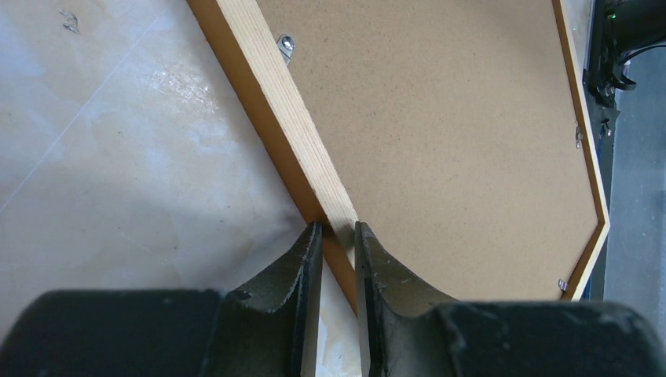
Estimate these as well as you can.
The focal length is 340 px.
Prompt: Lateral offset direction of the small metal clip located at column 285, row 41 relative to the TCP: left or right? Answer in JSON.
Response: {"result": "left"}

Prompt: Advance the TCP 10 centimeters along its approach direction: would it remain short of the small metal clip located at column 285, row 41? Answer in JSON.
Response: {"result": false}

